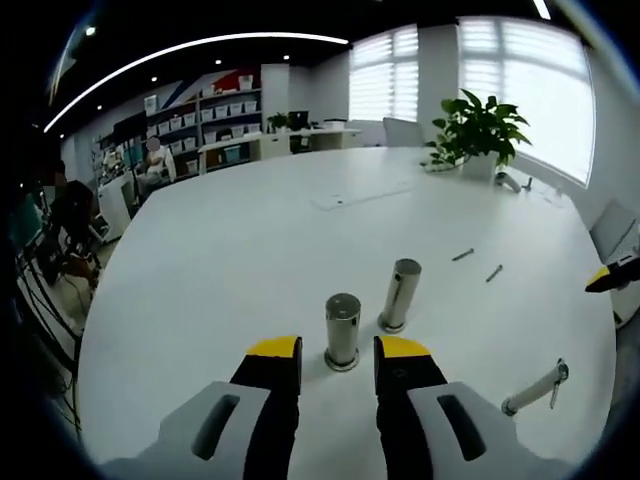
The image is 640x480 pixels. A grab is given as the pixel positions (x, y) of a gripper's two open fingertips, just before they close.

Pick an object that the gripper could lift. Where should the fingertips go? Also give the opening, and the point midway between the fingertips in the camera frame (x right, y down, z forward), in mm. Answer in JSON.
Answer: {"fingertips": [[373, 290], [424, 305]], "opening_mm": 42, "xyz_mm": [49, 40, 153]}

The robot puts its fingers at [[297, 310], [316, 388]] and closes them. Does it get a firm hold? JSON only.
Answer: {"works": false, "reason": "slips"}

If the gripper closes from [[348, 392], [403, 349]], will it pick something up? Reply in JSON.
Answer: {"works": false, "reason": "misses"}

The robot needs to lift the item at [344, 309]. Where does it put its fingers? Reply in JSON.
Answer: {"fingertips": [[309, 332], [373, 335]]}

